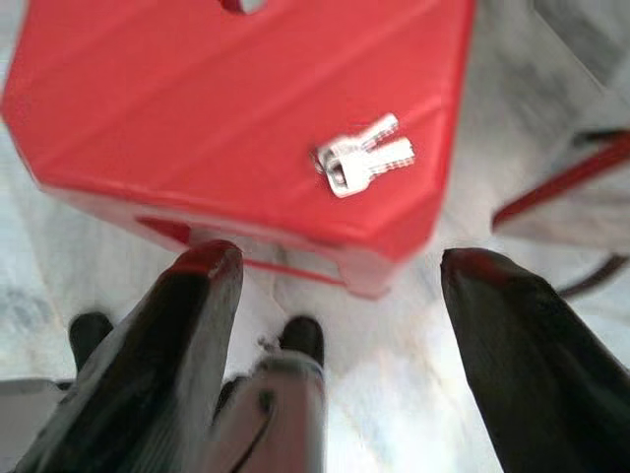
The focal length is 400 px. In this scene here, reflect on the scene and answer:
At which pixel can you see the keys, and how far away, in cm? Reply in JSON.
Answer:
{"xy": [363, 159], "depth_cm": 23.7}

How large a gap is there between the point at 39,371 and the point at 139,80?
2.086 feet

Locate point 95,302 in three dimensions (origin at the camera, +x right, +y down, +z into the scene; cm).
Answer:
(-36.9, 12.0, 67.1)

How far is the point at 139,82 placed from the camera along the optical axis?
247 millimetres

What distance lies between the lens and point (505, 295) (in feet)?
0.232

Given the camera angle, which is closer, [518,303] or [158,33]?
[518,303]

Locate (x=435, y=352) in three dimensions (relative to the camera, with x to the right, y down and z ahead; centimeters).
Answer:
(20.1, 19.8, 64.6)

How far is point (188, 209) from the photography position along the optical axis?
9.60 inches

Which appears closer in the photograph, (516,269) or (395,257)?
(516,269)

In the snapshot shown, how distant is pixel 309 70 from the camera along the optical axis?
244mm

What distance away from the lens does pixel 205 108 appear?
24.4cm

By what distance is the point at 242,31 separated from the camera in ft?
0.811

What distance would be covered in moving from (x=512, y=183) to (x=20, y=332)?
0.878 meters

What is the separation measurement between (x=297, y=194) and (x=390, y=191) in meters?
0.056

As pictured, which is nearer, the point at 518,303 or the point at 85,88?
the point at 518,303

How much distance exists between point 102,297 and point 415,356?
1.755 ft

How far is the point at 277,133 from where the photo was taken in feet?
0.792

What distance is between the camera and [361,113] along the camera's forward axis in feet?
0.789
